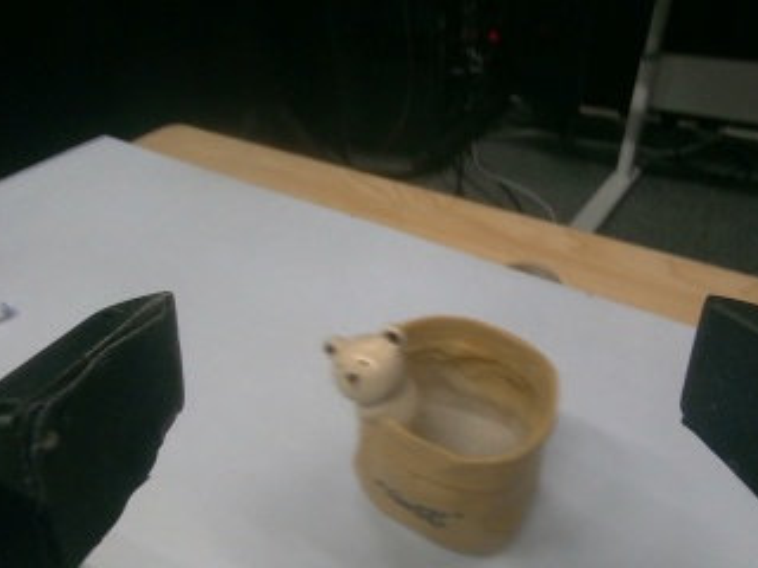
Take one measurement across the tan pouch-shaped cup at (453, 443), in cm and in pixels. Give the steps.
Actual size: about 9.3 cm
Edges: (417, 532), (500, 331)
Size in the image = sqrt((500 - 417)^2 + (532 - 331)^2) = 217 px
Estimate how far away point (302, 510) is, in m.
0.245
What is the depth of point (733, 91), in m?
1.335
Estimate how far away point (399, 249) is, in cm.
40.1
